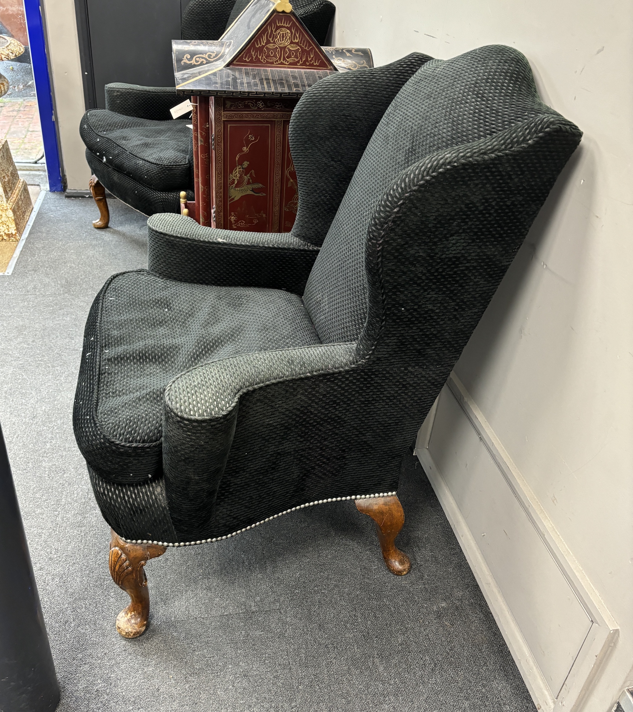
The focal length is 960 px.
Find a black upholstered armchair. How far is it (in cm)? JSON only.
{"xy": [318, 353], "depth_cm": 171.7}
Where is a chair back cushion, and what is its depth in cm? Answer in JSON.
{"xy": [402, 145], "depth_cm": 183.8}
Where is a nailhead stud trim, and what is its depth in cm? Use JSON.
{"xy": [259, 522], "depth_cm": 184.3}
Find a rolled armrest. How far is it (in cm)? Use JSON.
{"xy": [218, 420], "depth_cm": 157.0}
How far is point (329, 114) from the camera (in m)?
2.02
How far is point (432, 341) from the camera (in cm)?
170.8
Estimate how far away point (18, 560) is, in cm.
158.3
